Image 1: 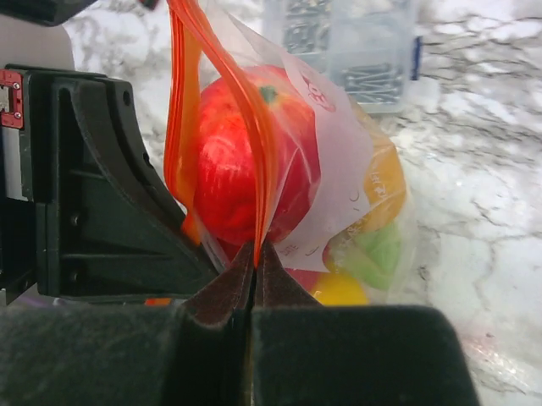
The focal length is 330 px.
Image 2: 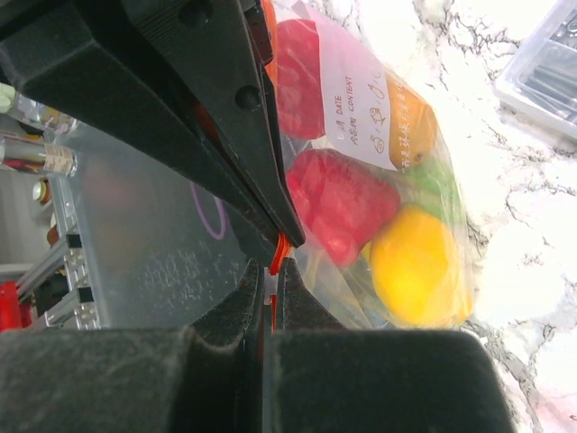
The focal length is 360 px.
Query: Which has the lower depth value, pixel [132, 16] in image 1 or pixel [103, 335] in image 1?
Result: Pixel [103, 335] in image 1
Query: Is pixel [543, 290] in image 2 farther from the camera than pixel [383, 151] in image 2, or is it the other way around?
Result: Pixel [543, 290] in image 2
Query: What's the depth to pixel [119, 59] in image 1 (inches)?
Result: 17.4 inches
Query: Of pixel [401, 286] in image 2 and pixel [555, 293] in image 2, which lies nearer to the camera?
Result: Pixel [401, 286] in image 2
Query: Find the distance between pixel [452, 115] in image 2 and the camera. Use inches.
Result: 13.7 inches
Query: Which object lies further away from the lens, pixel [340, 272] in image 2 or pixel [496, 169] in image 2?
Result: Pixel [496, 169] in image 2
